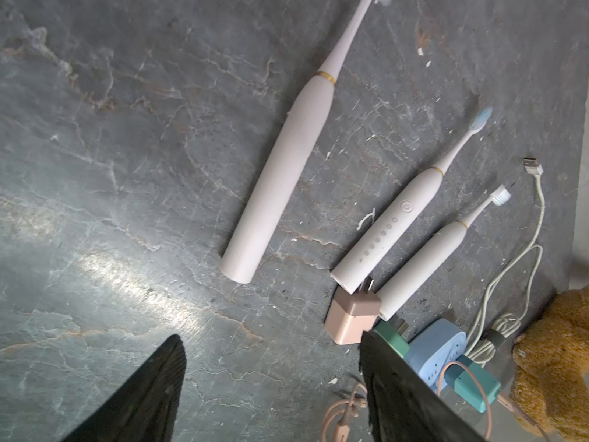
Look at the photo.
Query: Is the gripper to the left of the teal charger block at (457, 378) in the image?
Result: Yes.
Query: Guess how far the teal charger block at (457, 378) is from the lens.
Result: ~13 inches.
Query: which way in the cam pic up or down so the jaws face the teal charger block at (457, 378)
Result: Down.
